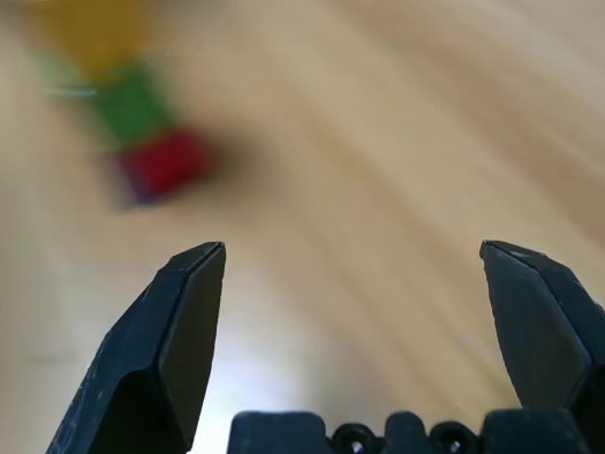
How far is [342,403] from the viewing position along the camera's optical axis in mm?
183

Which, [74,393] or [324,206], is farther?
[324,206]

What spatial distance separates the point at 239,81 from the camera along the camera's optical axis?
29.4 cm

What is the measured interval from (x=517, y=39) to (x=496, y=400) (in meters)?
0.232

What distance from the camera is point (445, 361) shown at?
18.8cm

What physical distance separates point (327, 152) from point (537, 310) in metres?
0.177

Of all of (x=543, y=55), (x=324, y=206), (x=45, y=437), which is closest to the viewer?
(x=45, y=437)

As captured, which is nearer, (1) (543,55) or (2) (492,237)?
(2) (492,237)

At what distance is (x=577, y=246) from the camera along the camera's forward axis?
21.0 centimetres

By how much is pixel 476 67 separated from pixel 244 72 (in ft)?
0.482

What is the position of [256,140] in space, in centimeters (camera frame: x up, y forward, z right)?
(5.0, 26.5, -2.7)

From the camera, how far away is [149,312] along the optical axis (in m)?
0.090

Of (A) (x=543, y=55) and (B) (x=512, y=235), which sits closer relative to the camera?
(B) (x=512, y=235)

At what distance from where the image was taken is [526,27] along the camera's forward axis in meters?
0.299

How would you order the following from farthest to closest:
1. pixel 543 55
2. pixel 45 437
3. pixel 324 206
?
pixel 543 55 > pixel 324 206 > pixel 45 437

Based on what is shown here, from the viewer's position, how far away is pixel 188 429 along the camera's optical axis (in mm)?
91

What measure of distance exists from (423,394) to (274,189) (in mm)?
126

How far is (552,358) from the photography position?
0.084 meters

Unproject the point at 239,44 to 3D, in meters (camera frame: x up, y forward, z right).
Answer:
(0.126, 0.315, -0.043)

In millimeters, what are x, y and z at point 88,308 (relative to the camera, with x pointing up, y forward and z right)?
(-39, 218, -104)

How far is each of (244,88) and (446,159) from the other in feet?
0.438

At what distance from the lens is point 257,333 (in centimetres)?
20.3

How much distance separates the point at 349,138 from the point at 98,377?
207 millimetres
